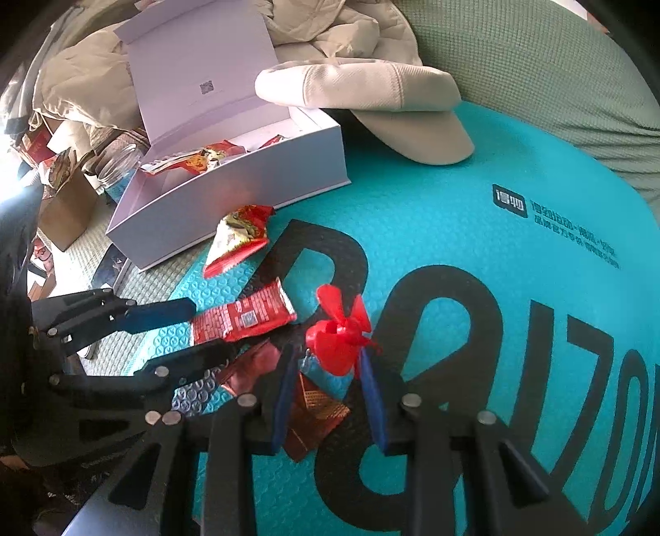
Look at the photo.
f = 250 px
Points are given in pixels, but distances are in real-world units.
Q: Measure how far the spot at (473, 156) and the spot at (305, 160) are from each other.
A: 19.5 centimetres.
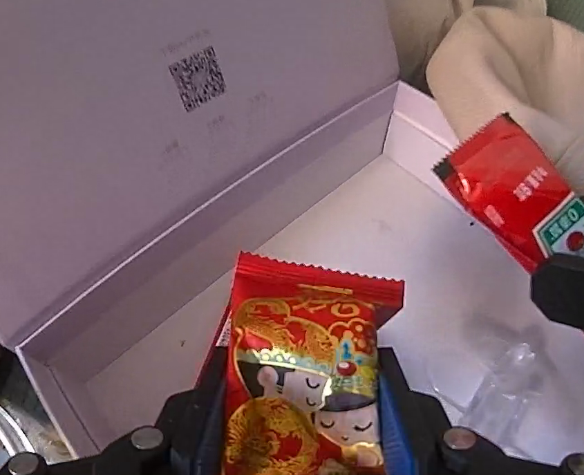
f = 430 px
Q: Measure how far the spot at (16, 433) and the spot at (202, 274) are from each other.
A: 10.9 centimetres.
